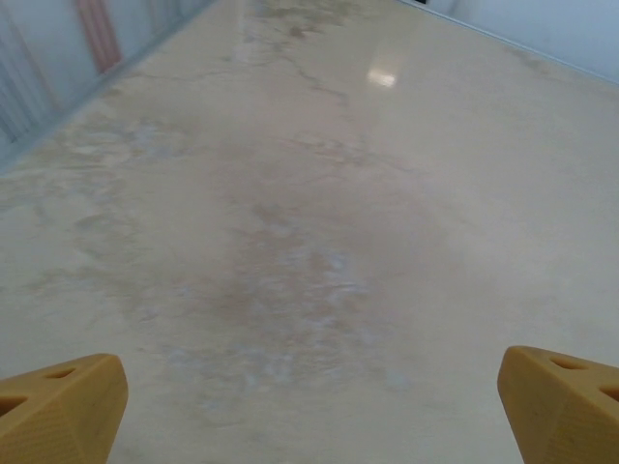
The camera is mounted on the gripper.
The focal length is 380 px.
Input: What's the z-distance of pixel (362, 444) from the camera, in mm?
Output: 192 millimeters.
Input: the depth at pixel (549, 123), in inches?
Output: 14.0 inches.
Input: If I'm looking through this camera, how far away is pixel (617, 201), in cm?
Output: 31.3 centimeters.
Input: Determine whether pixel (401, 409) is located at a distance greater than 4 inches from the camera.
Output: Yep.
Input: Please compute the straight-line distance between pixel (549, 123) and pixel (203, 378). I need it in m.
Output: 0.374 meters.
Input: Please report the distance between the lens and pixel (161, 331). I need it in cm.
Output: 20.7 centimeters.
